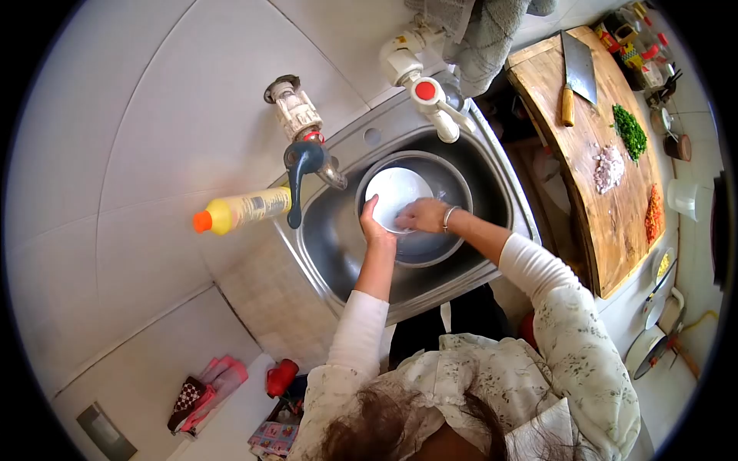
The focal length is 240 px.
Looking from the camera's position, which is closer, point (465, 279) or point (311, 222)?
point (465, 279)

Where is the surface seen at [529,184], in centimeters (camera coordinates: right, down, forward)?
(75.6, -21.7, 90.9)

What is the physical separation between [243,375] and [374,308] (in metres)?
1.492

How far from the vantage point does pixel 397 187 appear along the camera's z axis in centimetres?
54.9

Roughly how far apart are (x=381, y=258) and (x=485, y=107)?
0.864 metres

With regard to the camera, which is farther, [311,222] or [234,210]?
[311,222]

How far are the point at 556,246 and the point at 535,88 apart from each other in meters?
0.916

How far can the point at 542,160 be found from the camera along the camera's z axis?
699 mm

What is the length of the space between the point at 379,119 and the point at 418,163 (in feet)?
0.461

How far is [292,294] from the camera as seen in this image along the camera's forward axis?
1.454m

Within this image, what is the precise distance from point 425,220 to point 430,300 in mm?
169

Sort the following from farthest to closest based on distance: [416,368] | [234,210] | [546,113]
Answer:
[546,113] > [234,210] > [416,368]

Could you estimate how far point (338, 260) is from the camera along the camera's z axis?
23.10 inches

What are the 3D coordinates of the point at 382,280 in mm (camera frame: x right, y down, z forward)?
(28, 92, 428)

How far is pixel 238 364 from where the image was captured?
1277mm

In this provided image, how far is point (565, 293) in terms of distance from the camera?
0.210m

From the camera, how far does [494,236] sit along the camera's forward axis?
13.43 inches

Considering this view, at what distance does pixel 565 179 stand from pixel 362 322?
0.545 m

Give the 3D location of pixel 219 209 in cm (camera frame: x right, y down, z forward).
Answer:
(-20.7, -3.0, 28.5)

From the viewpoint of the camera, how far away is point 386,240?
0.463 m

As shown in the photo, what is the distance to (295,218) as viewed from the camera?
0.168 metres

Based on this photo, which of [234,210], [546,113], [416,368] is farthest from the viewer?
[546,113]
